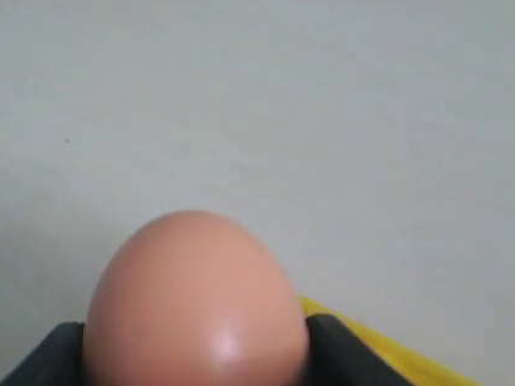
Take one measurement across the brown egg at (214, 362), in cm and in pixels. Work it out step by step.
Actual size ≈ 3.8 cm
Opposite edges: (85, 362), (305, 362)
Apparent size = 305 − 85 = 220 px
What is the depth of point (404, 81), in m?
0.230
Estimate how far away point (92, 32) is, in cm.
30.7
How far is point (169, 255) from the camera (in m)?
0.103
